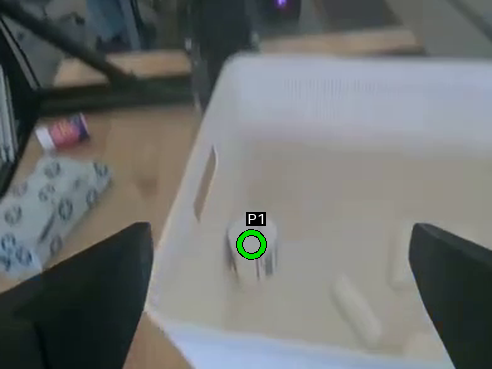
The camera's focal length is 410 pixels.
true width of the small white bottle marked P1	0.051 m.
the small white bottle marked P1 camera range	0.418 m.
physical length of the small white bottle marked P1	0.078 m.
